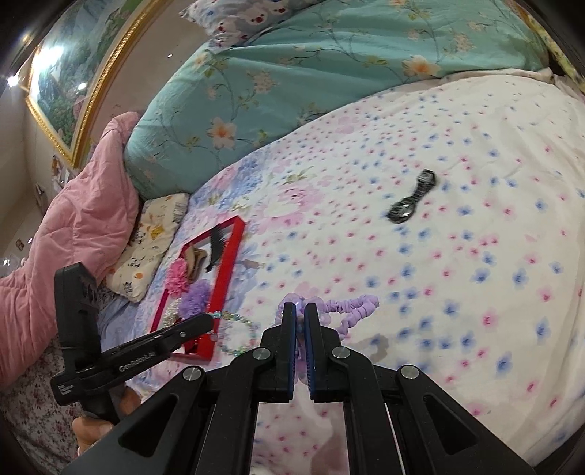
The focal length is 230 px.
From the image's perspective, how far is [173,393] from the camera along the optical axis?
0.05 meters

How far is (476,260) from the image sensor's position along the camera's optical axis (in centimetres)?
15.0

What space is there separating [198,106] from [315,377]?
2.278 feet

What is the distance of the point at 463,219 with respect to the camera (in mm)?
181

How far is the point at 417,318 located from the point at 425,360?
3.9 cm

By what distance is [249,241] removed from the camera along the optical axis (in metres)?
0.42

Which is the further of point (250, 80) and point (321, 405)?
point (250, 80)

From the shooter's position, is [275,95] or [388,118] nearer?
[388,118]

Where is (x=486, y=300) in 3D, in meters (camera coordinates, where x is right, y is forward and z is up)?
(0.148, 0.126, -0.038)

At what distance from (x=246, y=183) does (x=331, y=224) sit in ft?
1.18

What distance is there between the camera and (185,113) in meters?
0.52

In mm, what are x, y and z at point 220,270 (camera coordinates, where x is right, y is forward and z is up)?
(-131, 369, -34)

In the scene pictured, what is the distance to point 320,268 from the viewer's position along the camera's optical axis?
0.954 feet

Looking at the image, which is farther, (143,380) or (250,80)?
(250,80)

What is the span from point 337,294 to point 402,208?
0.423ft

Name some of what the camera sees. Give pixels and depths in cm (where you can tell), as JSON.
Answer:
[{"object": "floral bedsheet", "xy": [456, 292], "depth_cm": 14.9}, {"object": "pink blanket", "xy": [80, 204]}, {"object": "small pillow", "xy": [146, 245], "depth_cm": 70.7}, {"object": "teal quilt", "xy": [292, 73], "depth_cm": 42.9}, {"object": "black wristwatch", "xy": [411, 203], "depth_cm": 24.3}]

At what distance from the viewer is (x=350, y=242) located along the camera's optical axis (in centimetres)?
27.3

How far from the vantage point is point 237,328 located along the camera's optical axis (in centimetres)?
30.7
